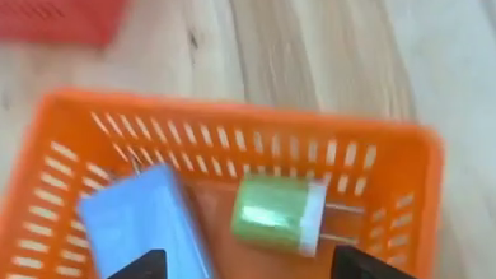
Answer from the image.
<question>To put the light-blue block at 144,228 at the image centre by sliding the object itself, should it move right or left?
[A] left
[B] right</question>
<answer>[B]</answer>
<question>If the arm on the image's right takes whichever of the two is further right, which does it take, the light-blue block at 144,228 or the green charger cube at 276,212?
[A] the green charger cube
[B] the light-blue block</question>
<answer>[A]</answer>
